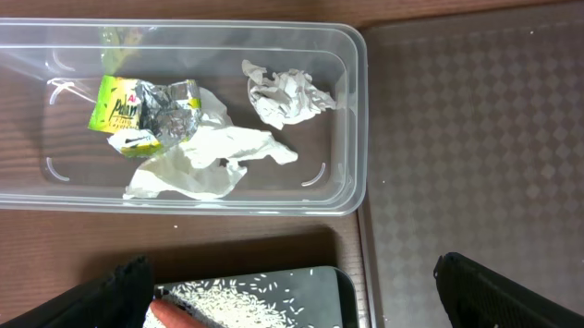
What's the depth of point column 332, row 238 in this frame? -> Point column 332, row 238 appears at a camera distance of 297 mm.
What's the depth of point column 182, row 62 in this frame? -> Point column 182, row 62 appears at a camera distance of 268 mm.
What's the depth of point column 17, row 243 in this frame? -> Point column 17, row 243 appears at a camera distance of 303 mm.
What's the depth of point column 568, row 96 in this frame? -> Point column 568, row 96 appears at a camera distance of 298 mm.
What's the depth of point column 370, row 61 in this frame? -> Point column 370, row 61 appears at a camera distance of 302 mm.
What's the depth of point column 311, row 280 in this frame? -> Point column 311, row 280 appears at a camera distance of 293 mm.
